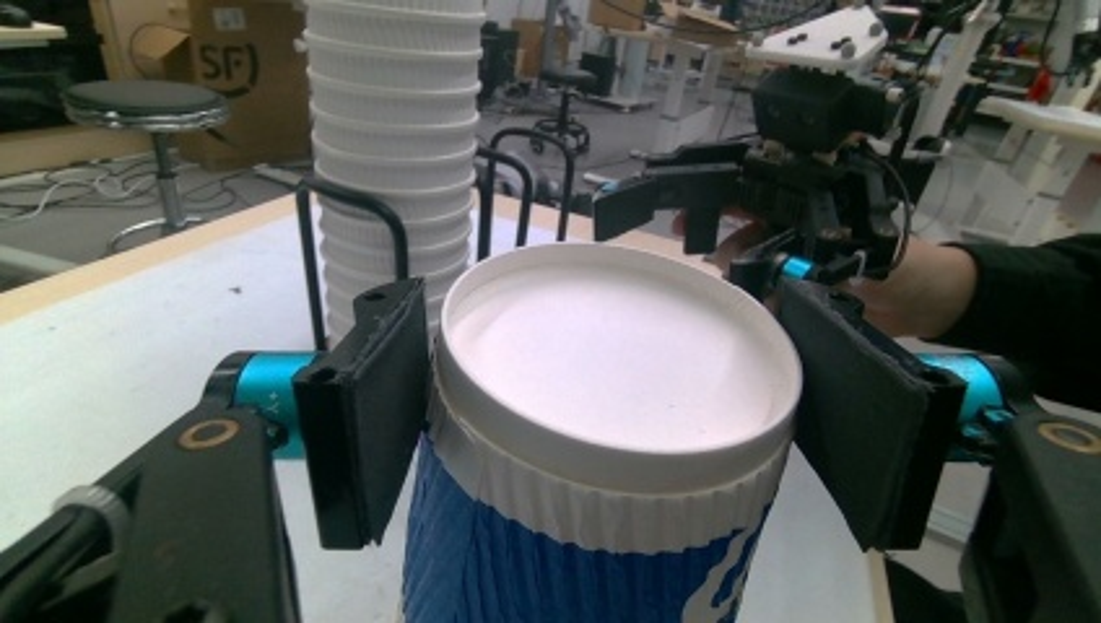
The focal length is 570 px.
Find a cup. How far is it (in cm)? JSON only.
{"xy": [606, 442], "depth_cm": 7.1}
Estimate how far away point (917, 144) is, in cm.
253.3
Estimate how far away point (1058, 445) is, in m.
0.063
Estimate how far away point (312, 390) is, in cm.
7.1
